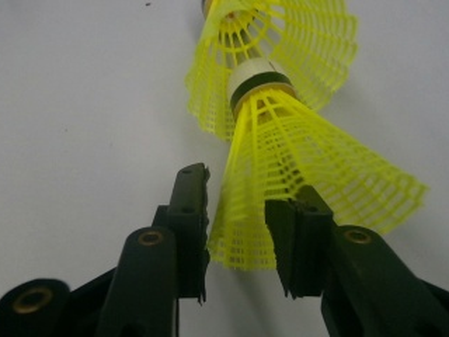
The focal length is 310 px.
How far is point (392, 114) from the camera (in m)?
0.139
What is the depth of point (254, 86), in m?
0.097
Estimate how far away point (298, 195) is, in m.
0.080
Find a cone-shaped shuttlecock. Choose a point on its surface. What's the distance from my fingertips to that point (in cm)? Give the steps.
Where the fingertips would meet: at (235, 186), depth ≈ 11.2 cm
Cone-shaped shuttlecock: at (293, 152), depth ≈ 8.5 cm
Forward = object depth − fingertip depth = 8.5 − 11.2 = -2.7 cm
Right of the fingertips ≈ 1.4 cm
Down from the fingertips ≈ -1.1 cm
Straight-line distance = √(forward² + right² + down²) = √((-2.7)² + 1.4² + (-1.1)²) = 3.2 cm
